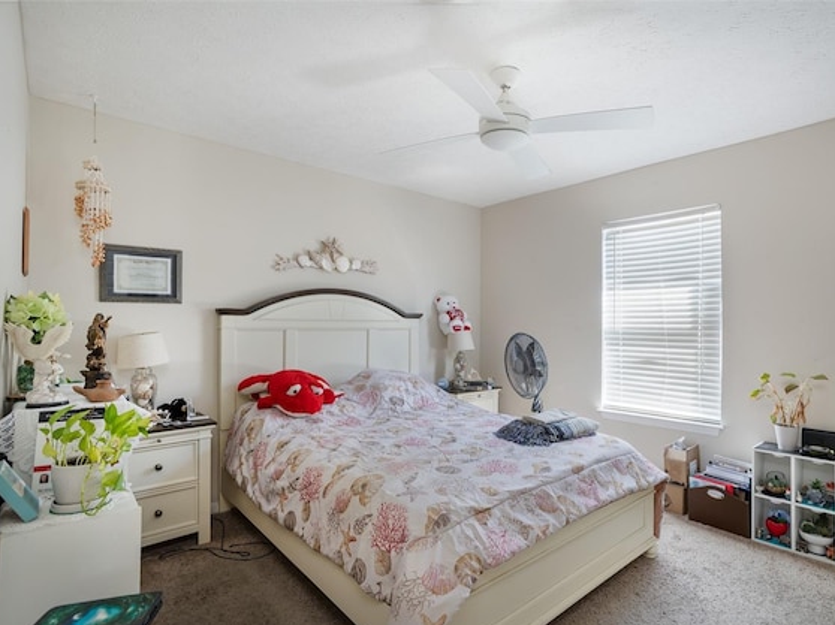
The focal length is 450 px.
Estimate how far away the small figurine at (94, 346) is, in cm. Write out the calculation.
Edge pixels: (97, 313), (95, 387)
Physical span ≈ 35.9 cm
Span in pixels = √((97 - 95)² + (387 - 313)²) = 74 px
Distance = focal length × physical span / span in pixels = 450 × 35.9 / 74 = 218.3 cm
